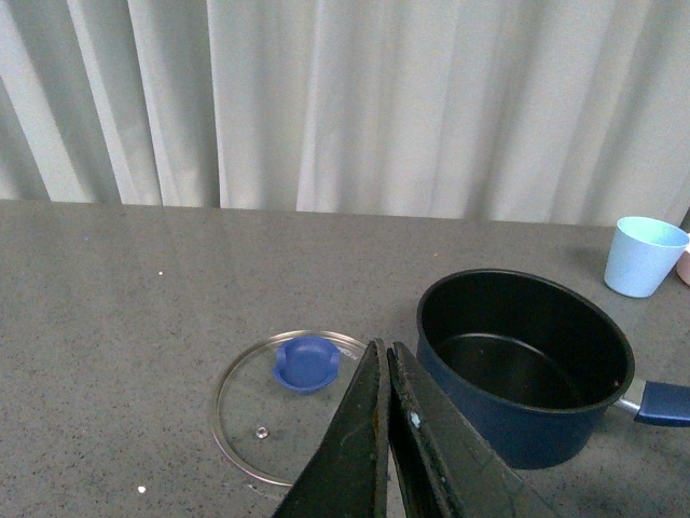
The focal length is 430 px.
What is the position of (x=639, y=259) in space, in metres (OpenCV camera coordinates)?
(0.356, -0.007, 0.513)

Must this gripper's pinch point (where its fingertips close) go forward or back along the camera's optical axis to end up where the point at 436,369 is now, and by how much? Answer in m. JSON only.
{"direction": "forward", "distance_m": 0.234}

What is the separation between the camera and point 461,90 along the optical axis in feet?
1.998

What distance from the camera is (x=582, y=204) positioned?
0.715 m

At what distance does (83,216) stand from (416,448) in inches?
30.68

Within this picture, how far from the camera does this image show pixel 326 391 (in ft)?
1.315

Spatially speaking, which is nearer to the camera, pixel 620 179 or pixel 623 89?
pixel 623 89

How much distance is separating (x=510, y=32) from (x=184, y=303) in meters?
0.551

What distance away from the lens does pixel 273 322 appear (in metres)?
0.484

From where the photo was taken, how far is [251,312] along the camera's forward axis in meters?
0.499

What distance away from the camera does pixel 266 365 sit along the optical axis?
42.6 cm

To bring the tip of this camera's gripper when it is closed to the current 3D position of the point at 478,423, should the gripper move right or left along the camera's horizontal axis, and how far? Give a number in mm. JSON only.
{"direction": "right", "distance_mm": 92}

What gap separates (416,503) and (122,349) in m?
0.443

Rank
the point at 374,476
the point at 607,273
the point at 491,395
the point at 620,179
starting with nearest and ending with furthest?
the point at 374,476 → the point at 491,395 → the point at 607,273 → the point at 620,179

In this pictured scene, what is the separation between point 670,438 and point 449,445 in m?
0.421

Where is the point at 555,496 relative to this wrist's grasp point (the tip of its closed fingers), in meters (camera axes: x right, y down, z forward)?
(0.152, 0.154, 0.222)

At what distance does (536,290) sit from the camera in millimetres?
416

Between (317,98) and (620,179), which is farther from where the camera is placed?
(620,179)

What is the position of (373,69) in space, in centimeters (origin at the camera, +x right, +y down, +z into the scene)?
(4.2, -27.8, 60.9)

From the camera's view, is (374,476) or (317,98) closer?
(374,476)

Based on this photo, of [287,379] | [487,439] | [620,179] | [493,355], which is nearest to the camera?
[487,439]

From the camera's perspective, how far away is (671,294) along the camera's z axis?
0.552 m

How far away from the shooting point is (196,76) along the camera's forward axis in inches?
24.46

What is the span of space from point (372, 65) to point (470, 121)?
16.5 centimetres

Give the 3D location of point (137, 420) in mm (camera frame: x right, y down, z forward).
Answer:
(-178, 134, 368)

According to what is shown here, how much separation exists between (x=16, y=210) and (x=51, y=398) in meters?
0.486

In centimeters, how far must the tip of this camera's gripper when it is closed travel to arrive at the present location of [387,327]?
38.4
